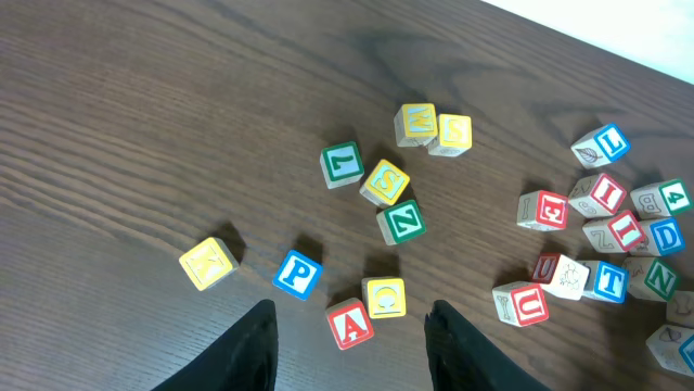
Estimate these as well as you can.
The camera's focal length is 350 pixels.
Would a person carrying the block at (603, 146) over to the yellow cube at (386, 183) have to move it toward the right or the left side of the photo?
Answer:
left
Is 140 millimeters forward too far, in the sense that the gripper's fingertips would go past the block at (603, 146)?
Answer:
no
